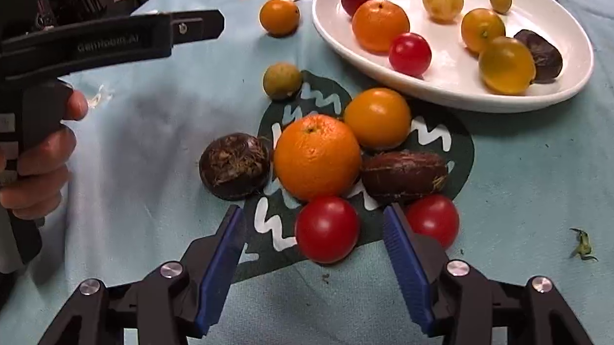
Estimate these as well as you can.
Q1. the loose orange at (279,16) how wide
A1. To grasp the loose orange at (279,16), the gripper must open about 0.038 m.

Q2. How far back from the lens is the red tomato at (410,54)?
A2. The z-distance from the camera to the red tomato at (410,54) is 0.183 m.

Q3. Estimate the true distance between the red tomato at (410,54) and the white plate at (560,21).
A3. Straight-line distance, the red tomato at (410,54) to the white plate at (560,21): 0.189 m.

